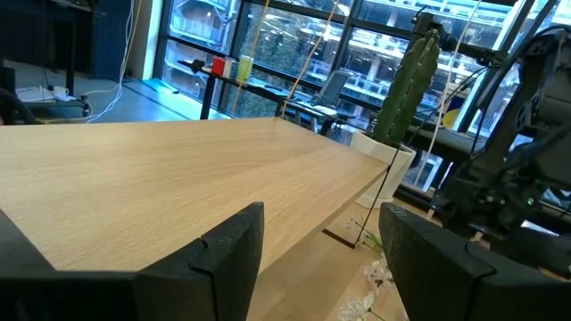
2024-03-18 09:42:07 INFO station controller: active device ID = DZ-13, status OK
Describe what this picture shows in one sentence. A black gripper is in front of an empty light wood tabletop, with a potted cactus, robotic equipment and large windows behind it.
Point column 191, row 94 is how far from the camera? 3.64 m, roughly.
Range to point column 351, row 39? 3.14 m, roughly.
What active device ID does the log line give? DZ-13
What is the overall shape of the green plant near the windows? Tall, upright and ribbed
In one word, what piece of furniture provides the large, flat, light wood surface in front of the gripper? Table
